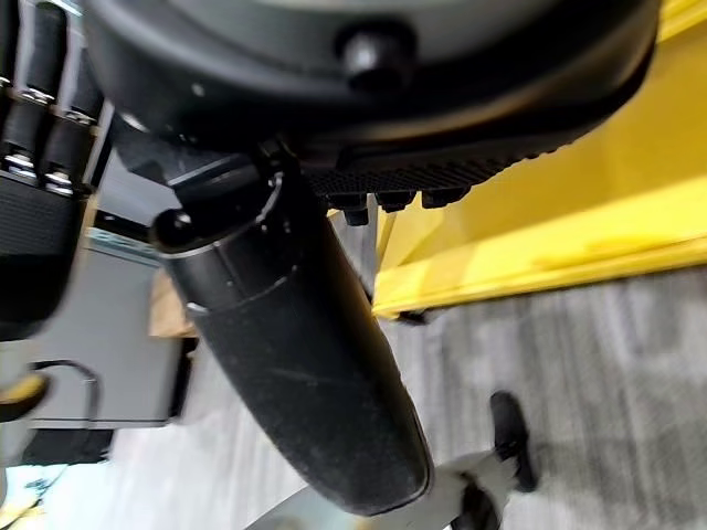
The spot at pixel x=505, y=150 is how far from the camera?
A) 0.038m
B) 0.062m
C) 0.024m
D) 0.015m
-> B
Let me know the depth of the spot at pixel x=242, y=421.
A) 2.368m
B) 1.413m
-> B
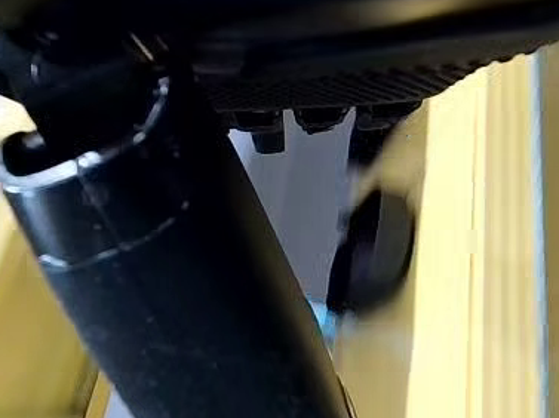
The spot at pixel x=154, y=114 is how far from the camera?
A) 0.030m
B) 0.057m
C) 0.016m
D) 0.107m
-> B
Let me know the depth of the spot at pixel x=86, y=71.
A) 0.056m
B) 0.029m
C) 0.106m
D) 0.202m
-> A
